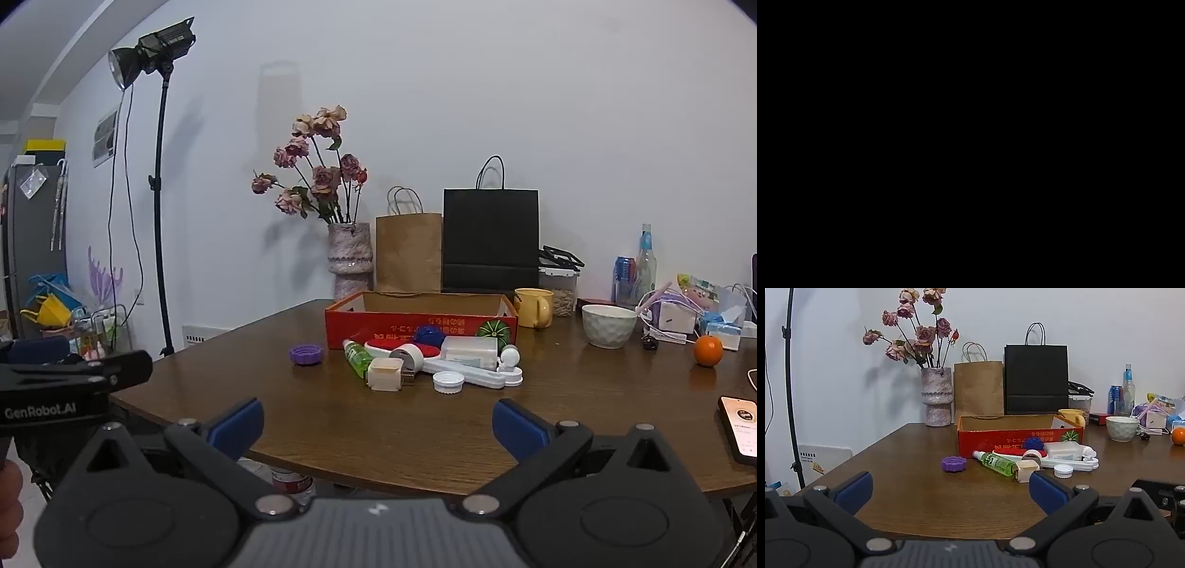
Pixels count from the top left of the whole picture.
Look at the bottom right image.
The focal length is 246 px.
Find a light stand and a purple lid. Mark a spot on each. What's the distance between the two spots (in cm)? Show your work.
Light stand: at (788, 357), depth: about 83.5 cm
Purple lid: at (954, 464), depth: about 50.9 cm
Offset in the image plane: about 76.0 cm
Depth offset = 83.5 - 50.9 = 32.6 cm
Distance = sqrt(offset in the image plane^2 + depth offset^2) = sqrt(76.0^2 + 32.6^2) = 82.7 cm
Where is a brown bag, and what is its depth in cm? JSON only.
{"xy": [978, 387], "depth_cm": 100.1}
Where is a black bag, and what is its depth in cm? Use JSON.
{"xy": [1036, 379], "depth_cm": 91.4}
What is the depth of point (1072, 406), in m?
0.91
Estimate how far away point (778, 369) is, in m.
1.25
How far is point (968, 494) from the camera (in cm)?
41.5
